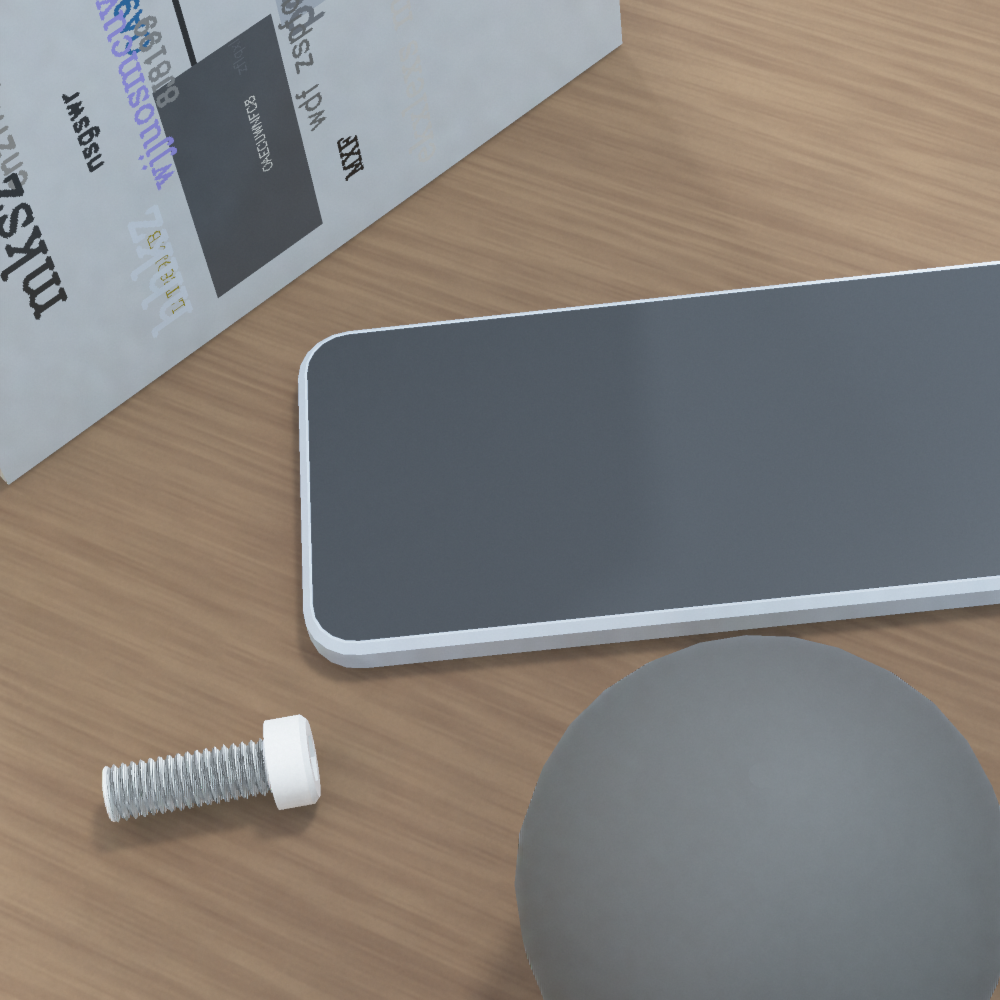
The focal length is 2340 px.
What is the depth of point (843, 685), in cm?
33.3
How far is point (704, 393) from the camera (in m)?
0.434
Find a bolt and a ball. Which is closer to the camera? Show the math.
Bolt: at (220, 774), depth ≈ 39.9 cm
Ball: at (761, 837), depth ≈ 31.6 cm
Comparison: 31.6 < 39.9
Closer to the camera: ball
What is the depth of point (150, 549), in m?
0.437
